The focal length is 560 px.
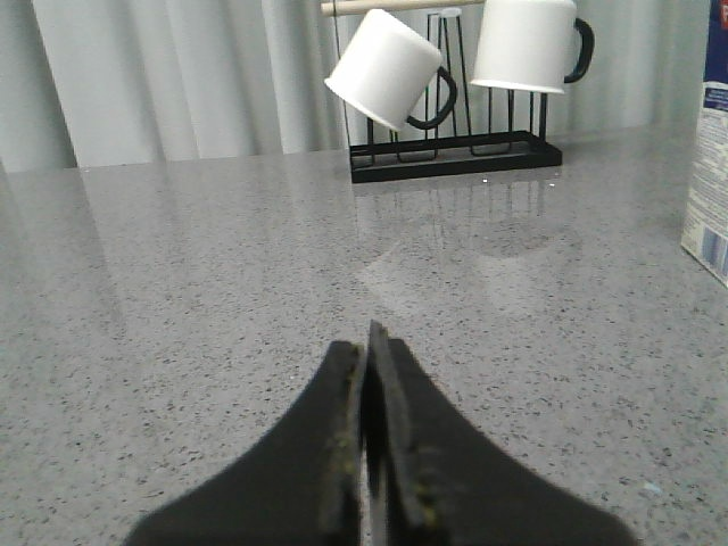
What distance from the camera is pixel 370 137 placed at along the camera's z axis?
0.706m

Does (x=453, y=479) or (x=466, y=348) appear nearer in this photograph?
(x=453, y=479)

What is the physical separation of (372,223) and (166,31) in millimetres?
437

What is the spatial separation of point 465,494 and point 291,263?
0.355 m

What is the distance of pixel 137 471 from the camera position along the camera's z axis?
0.227 metres

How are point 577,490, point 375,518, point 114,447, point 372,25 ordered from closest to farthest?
point 375,518 < point 577,490 < point 114,447 < point 372,25

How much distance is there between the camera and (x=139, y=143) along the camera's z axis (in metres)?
0.773

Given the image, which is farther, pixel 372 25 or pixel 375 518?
pixel 372 25

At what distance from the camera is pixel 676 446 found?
21.5 cm

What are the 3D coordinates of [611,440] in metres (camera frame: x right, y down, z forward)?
(0.097, 0.076, 0.221)

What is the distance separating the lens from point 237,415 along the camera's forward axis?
254 mm

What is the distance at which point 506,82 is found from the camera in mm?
533

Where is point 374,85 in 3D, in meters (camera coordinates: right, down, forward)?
(0.009, -0.153, 0.529)

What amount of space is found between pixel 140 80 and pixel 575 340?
670 mm

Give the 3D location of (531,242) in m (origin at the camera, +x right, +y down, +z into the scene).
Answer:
(0.122, -0.004, 0.410)

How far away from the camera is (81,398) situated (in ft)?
0.907

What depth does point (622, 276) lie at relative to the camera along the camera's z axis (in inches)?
13.74

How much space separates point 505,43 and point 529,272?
26.4 cm

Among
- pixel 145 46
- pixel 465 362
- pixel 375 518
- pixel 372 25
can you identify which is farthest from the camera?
pixel 145 46

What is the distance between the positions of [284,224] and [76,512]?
1.020 ft

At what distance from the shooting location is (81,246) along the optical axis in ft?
1.594

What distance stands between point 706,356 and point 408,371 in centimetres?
22.7
